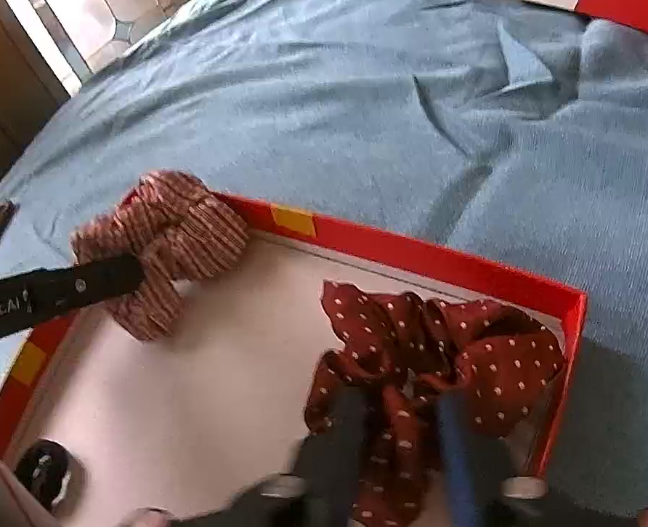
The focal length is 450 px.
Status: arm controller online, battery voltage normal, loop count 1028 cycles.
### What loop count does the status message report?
1028 cycles

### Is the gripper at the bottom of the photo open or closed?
The gripper is open, with a gap between its two jaws.

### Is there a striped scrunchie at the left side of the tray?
Yes, a striped scrunchie is at the left side of the tray.

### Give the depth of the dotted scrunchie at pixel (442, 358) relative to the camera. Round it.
The depth is 0.14 m.

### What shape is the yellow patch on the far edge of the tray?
Roughly rectangular

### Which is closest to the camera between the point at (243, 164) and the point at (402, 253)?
The point at (402, 253), it seems.

